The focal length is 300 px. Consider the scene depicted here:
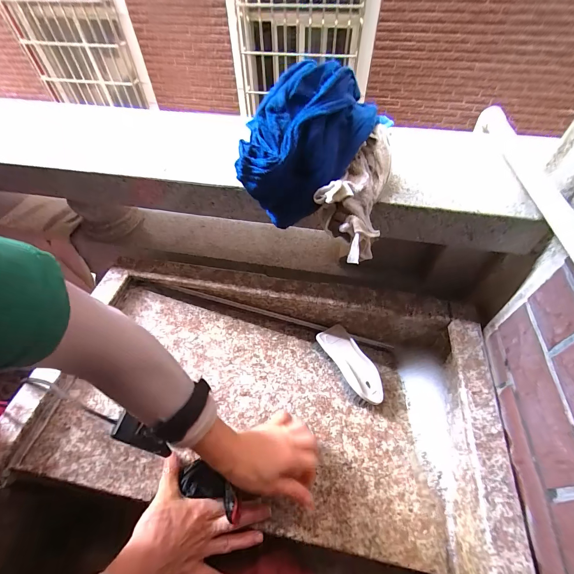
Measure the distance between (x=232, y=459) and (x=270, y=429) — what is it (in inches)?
2.87

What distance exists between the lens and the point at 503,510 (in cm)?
30.3

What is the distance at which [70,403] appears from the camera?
0.41 m

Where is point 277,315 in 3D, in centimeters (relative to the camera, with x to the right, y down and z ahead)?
(-1.7, 5.1, 54.6)

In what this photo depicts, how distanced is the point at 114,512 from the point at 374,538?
0.35m

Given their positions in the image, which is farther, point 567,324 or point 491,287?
point 491,287

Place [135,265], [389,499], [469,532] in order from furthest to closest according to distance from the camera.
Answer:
[135,265]
[389,499]
[469,532]

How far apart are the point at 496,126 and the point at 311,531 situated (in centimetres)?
62.2

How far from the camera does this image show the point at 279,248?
0.55 m

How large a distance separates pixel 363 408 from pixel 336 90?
438 millimetres

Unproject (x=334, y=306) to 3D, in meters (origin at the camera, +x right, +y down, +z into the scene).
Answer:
(0.075, 0.031, 0.470)

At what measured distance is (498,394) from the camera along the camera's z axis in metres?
0.38

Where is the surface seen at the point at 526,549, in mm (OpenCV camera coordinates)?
(228, 249, 284)

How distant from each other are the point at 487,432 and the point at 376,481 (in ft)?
0.55

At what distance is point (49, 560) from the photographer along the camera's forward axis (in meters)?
0.37

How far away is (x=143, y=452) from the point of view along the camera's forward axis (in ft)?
1.29

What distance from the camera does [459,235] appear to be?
1.204ft

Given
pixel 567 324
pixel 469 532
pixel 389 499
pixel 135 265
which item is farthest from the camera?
pixel 135 265

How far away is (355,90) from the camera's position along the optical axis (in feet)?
1.19

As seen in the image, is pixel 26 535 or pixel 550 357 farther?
pixel 26 535

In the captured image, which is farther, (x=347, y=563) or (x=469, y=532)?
(x=347, y=563)

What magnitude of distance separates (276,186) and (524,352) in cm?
33.5

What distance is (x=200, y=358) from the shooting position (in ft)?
1.57
